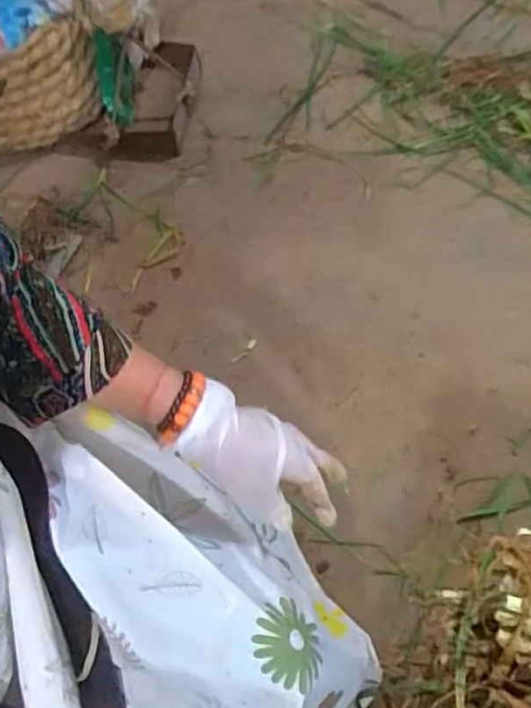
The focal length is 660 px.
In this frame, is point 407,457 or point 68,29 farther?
point 68,29

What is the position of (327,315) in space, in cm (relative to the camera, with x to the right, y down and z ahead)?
(10.0, -6.3, 108.9)

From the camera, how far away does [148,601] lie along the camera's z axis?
1.473 feet

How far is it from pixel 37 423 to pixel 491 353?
0.78 m

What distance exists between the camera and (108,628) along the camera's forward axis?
1.478ft

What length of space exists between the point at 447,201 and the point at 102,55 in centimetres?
66.8

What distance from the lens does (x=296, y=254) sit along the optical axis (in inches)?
45.61

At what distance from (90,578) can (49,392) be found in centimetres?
13.1

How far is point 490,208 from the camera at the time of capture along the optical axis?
121.5 centimetres

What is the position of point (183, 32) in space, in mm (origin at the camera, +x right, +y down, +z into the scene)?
(-187, -730, 1522)

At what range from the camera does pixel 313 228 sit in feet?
3.90

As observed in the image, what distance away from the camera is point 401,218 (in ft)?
3.92

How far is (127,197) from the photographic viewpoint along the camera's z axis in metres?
1.23

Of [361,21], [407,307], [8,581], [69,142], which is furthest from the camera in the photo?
[361,21]

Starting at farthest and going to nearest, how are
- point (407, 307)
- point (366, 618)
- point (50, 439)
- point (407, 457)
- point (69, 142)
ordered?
point (69, 142)
point (407, 307)
point (407, 457)
point (366, 618)
point (50, 439)

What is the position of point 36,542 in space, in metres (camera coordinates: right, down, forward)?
(-0.158, 0.130, 0.447)

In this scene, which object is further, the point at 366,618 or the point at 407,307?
the point at 407,307

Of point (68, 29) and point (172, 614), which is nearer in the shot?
point (172, 614)

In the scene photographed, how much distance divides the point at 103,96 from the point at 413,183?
0.59m

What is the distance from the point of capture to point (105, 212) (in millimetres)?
1210

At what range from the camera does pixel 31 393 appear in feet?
1.48

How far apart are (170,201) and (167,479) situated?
2.572 ft

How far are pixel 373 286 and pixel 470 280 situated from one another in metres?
0.16
